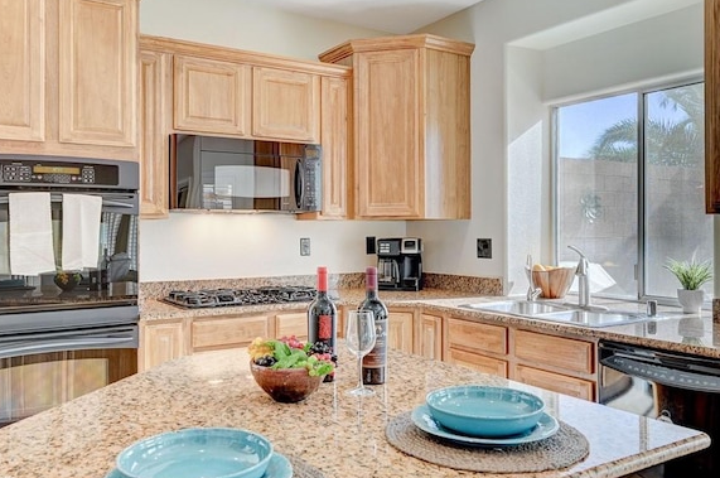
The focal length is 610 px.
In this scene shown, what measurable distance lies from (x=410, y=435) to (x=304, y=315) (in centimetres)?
222

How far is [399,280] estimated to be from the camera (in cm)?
407

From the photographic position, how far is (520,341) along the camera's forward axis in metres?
2.91

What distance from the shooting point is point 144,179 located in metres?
3.18

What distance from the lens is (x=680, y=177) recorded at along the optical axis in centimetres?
313

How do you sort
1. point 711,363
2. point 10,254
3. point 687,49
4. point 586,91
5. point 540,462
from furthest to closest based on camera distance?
point 586,91
point 687,49
point 10,254
point 711,363
point 540,462

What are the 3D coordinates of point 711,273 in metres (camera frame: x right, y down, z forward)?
(1.69, 0.16, 2.95)

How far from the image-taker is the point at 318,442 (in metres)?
1.18

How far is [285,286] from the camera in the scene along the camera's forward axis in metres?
3.85

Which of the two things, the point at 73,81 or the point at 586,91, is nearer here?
the point at 73,81

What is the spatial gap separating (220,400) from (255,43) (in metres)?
2.93

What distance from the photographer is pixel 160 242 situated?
3.53m

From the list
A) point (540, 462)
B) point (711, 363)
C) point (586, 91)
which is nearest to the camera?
point (540, 462)

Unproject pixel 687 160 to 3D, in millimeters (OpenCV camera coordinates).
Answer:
(1651, -395, 3090)

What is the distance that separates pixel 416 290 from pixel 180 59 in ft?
6.66

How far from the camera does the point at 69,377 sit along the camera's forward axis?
2658 mm

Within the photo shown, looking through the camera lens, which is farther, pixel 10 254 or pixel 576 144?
pixel 576 144

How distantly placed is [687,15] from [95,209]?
3016 millimetres

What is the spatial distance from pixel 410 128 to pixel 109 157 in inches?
70.1

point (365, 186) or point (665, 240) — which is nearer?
point (665, 240)

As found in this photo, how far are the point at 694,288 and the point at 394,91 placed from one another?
1.98 metres

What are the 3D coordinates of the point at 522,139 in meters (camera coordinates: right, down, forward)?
(1.01, -0.62, 3.77)

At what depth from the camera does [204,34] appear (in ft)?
12.0
